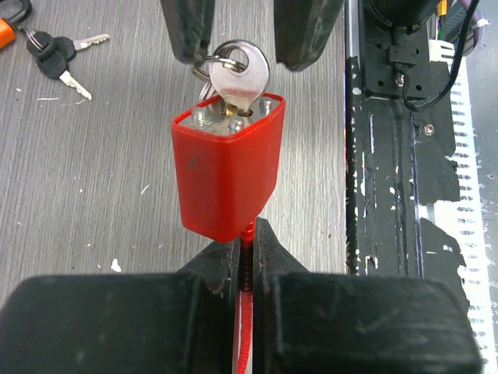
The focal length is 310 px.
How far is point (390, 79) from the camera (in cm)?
29.6
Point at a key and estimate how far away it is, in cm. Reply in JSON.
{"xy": [54, 66], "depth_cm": 25.7}
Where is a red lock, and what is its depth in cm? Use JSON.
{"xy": [227, 156], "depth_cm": 6.5}
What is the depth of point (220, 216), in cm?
7.4
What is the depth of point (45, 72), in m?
0.257
